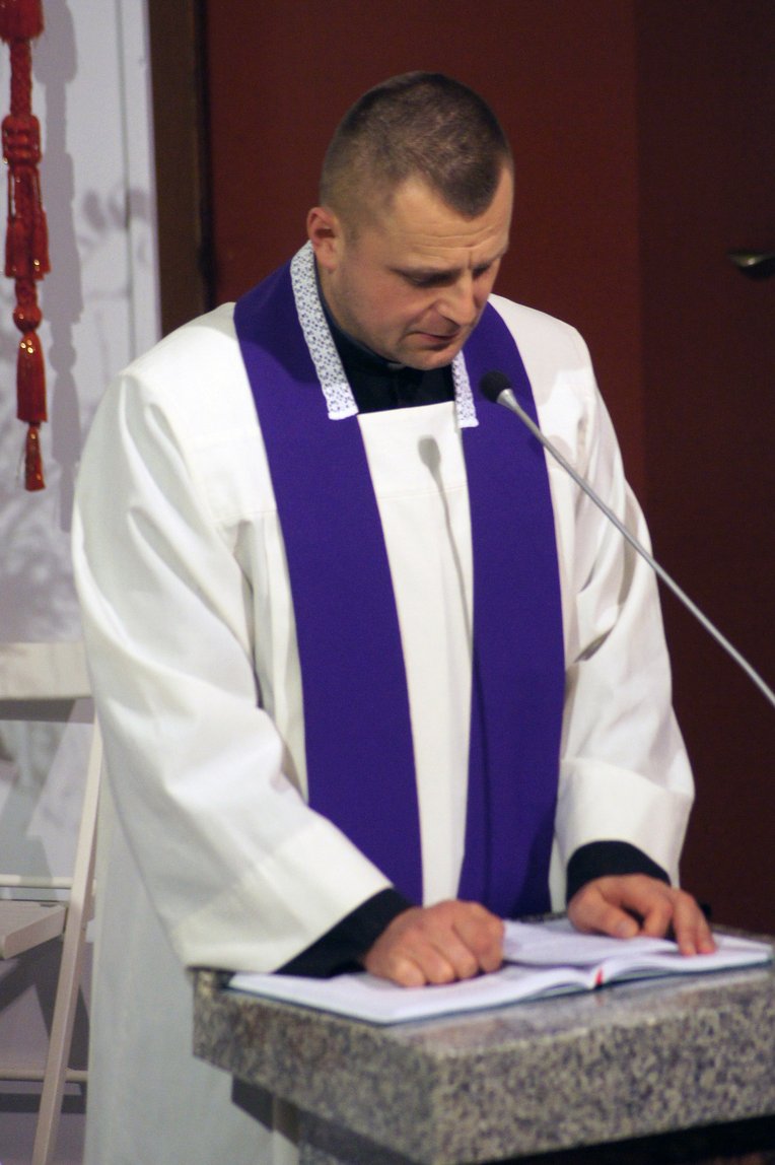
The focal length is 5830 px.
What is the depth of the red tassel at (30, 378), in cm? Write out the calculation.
Edge pixels: (29, 332), (32, 425)
Real size ≈ 9.8 cm
Size in the image = √((32 - 29)² + (425 - 332)²) = 93 px
Distance = focal length × real size / size in the image = 5830 × 9.8 / 93 = 614.3 cm
